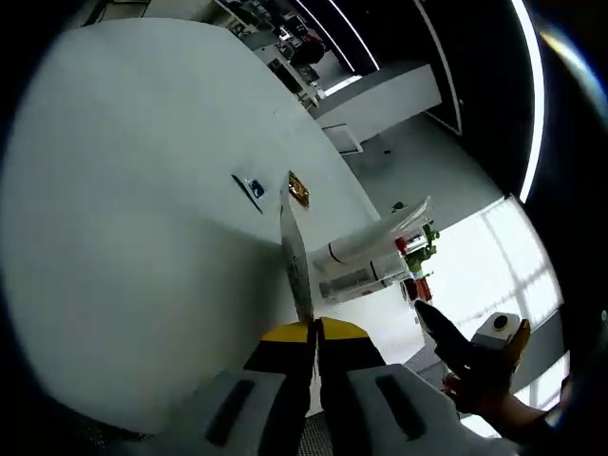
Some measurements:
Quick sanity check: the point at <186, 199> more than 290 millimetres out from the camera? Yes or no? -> No.
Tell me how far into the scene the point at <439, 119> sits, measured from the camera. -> 2804 millimetres.
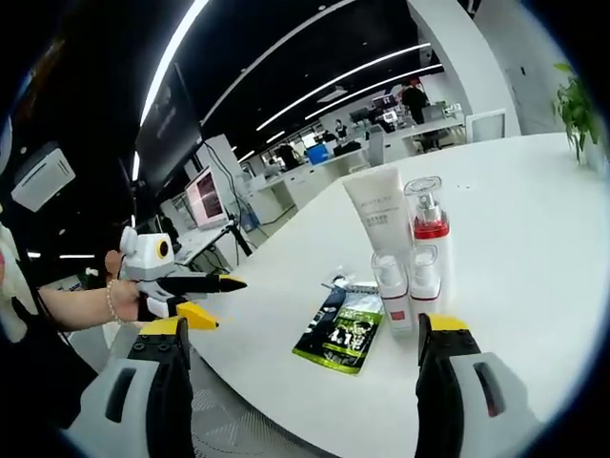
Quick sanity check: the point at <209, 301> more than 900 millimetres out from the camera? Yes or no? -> No.
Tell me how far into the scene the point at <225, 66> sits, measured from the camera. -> 2094 millimetres.
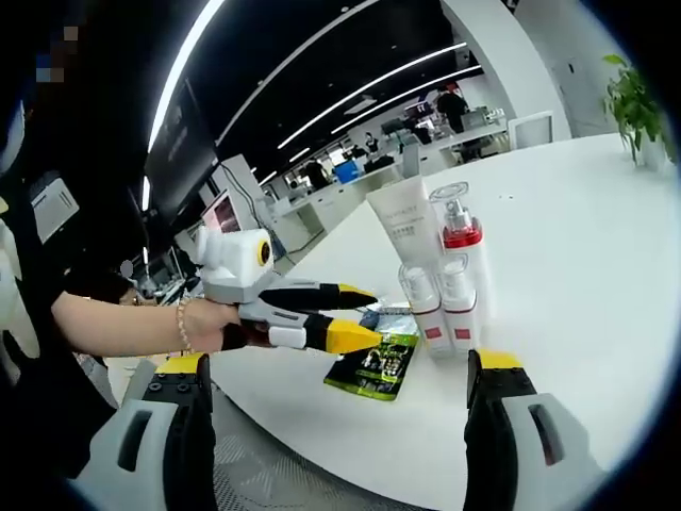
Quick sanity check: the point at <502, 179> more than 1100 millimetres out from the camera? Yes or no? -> No.
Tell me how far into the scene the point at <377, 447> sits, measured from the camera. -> 158 millimetres.
